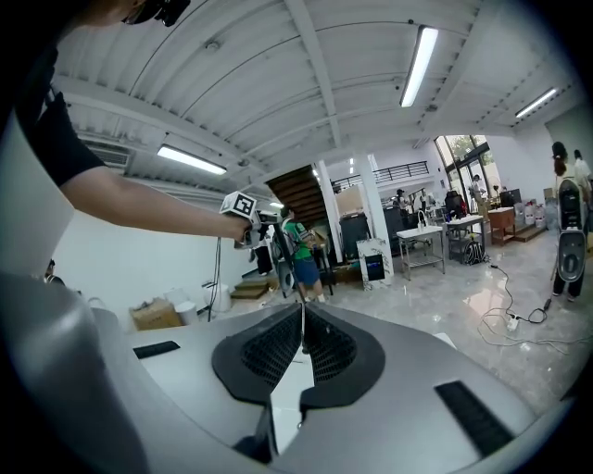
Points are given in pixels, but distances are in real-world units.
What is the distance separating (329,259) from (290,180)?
2.272 m

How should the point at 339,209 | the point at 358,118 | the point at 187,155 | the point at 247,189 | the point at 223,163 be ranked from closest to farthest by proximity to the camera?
the point at 187,155 < the point at 358,118 < the point at 223,163 < the point at 247,189 < the point at 339,209

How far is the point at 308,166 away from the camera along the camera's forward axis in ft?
10.684

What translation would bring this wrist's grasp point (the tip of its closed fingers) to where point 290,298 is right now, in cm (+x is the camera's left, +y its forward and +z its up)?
(25.4, 247.9, -115.3)

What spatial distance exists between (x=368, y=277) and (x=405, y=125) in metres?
3.176

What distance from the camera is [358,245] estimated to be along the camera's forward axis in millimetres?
2170

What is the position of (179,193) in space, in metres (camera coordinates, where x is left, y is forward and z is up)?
(2.433, 2.134, 0.856)

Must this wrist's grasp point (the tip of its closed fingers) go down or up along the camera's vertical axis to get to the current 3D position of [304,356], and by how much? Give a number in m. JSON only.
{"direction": "down", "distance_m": 0.562}

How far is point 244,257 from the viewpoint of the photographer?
4.083m

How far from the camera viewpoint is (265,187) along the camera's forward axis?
3.745m

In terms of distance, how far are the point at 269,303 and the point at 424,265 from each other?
3.246 metres

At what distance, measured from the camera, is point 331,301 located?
7.059ft

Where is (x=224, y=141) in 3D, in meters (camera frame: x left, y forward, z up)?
(1.272, 1.813, 1.539)

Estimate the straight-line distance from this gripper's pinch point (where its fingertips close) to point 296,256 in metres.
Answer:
1.819

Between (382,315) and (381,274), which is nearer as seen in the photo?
(382,315)

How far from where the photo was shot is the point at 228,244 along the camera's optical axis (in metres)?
3.599

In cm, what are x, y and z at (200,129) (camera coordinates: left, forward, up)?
(140.7, 136.3, 147.0)

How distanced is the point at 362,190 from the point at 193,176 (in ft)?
14.018

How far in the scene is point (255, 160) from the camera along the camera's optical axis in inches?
102.60

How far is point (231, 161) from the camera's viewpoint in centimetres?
240.5

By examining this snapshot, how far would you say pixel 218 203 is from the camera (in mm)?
3489

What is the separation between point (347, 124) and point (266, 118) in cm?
143.8

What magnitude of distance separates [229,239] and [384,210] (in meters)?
3.934

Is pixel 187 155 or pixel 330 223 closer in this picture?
pixel 187 155

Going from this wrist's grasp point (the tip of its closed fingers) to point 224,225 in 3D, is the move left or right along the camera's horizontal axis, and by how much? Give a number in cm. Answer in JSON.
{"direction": "left", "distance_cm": 20.1}

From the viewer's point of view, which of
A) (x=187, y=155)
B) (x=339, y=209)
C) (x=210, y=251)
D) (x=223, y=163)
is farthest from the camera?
(x=339, y=209)

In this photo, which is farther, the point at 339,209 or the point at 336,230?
the point at 339,209
